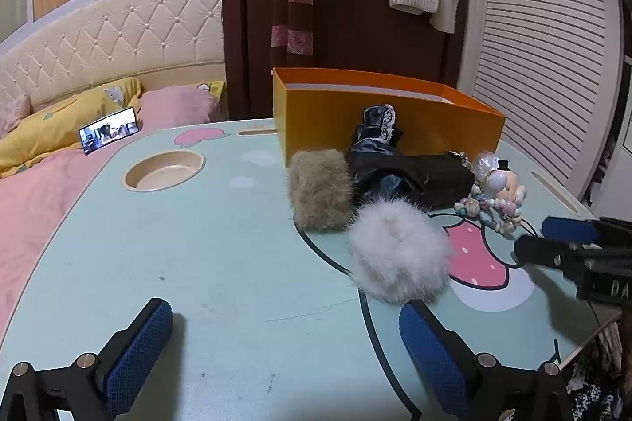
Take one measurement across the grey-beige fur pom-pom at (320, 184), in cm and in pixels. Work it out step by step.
Real size ≈ 4.5 cm
Endpoints: (318, 151), (324, 230)
Size in the image = √((324 - 318)² + (230 - 151)²) = 79 px
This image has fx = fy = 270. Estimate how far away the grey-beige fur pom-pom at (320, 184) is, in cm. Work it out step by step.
Distance from the camera = focal length × real size / size in the image = 270 × 4.5 / 79 = 15.4 cm
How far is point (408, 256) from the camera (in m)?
0.11
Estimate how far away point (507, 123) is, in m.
0.56
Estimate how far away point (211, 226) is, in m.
0.16
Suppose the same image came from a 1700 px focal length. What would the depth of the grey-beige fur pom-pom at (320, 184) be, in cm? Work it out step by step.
Distance from the camera = focal length × real size / size in the image = 1700 × 4.5 / 79 = 96.8 cm
